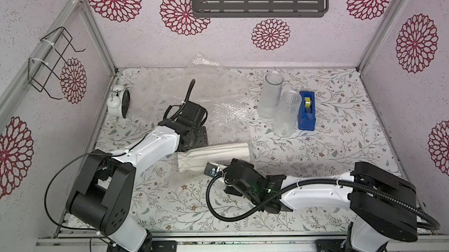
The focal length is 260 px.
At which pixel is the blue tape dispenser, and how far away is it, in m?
(306, 119), 0.981 m
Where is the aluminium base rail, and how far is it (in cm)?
(53, 251), 76.8 cm
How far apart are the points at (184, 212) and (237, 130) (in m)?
0.35
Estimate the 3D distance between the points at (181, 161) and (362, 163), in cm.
56.7
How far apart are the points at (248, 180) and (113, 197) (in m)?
0.31
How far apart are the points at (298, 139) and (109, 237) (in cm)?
70.8
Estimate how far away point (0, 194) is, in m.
0.65
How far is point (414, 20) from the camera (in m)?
0.95
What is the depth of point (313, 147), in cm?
98.1
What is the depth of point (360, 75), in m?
1.25
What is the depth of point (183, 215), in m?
0.83
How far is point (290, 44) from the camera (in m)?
1.19
